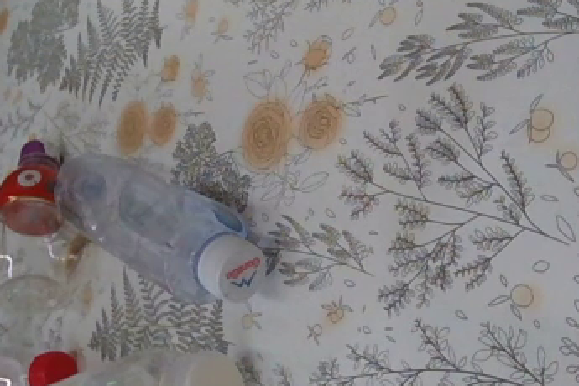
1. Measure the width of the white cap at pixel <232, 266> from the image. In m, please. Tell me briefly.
The width across the white cap at pixel <232, 266> works out to 0.032 metres.
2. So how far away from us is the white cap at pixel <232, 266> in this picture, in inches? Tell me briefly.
In this image, the depth of the white cap at pixel <232, 266> is roughly 12.7 inches.
